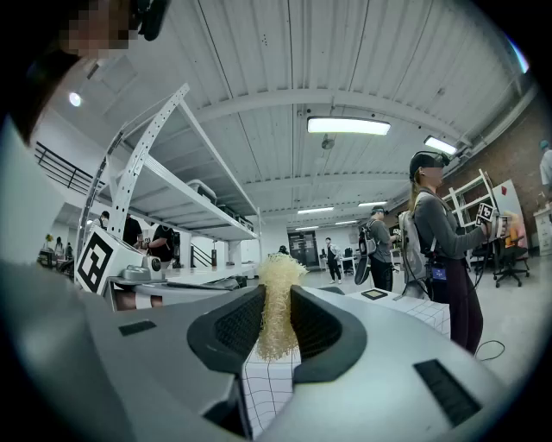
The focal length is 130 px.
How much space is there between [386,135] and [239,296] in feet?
10.281

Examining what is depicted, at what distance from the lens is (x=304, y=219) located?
4.750m

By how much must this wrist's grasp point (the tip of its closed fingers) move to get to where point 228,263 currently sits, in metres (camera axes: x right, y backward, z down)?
(-0.825, -1.931, 0.638)

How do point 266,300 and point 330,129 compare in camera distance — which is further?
point 330,129

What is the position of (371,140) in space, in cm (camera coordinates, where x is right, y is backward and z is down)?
(174.9, -192.0, -155.5)

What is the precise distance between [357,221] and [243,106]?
5072mm

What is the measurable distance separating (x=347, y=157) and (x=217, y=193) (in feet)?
8.601

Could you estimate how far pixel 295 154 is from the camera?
234.6cm

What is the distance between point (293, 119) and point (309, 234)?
13.052ft

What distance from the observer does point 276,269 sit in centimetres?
11.4

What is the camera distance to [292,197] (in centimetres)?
404.1

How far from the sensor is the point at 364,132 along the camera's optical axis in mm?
1406

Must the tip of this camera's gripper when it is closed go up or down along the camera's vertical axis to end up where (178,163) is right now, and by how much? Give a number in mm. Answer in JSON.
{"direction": "up", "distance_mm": 536}

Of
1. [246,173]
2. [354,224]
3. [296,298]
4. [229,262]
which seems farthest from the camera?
[354,224]

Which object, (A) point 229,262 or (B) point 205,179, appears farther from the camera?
(A) point 229,262

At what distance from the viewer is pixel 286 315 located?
101 mm

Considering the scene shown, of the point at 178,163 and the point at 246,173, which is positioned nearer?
the point at 178,163

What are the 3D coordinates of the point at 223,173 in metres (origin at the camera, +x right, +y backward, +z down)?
(-0.504, -1.099, -0.442)

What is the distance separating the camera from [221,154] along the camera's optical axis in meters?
2.140

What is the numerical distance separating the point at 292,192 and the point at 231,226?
2857 millimetres

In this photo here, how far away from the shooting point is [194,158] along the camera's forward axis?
2.798 ft

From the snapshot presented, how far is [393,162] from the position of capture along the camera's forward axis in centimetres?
243.9

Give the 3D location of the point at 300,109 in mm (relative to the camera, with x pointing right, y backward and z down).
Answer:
(298, -1449, -1557)

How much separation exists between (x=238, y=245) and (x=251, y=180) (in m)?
1.638

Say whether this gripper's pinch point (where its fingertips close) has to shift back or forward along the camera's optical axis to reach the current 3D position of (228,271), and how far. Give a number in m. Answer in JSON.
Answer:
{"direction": "forward", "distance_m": 0.794}

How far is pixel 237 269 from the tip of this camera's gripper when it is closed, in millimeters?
1050

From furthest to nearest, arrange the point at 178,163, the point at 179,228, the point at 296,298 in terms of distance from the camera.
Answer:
the point at 179,228
the point at 178,163
the point at 296,298
